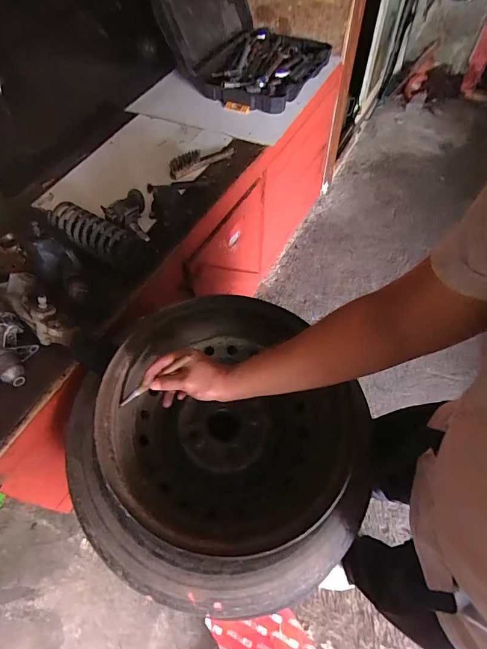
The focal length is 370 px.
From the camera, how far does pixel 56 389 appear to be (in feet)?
2.33

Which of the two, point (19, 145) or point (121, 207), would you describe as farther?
point (19, 145)

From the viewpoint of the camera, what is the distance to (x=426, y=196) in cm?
194.5

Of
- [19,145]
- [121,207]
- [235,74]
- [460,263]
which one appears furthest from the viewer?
[235,74]

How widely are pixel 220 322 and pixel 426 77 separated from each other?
2.42 m

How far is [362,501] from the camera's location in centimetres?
65.2

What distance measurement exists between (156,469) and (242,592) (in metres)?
0.23

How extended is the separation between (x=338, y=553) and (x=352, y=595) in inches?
24.40

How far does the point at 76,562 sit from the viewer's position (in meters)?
1.11

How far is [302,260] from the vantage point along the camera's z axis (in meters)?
1.72

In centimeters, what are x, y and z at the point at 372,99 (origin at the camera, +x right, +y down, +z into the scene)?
(73.2, -130.0, 218.3)

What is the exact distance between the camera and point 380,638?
1032 mm

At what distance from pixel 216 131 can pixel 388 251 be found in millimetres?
1013

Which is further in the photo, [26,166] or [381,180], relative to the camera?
[381,180]

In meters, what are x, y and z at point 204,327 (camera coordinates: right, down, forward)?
(-0.072, 0.005, 0.658)

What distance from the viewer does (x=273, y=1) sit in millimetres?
1329

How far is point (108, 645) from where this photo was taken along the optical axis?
1.07 metres

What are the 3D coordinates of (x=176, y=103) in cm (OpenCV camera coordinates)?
(-22.8, -74.2, 121.9)

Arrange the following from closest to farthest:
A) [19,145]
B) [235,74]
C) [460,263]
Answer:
[460,263], [19,145], [235,74]

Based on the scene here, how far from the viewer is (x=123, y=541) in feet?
1.91

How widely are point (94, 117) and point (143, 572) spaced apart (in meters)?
1.26

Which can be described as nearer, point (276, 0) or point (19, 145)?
point (19, 145)

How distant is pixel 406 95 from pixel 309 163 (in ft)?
3.83
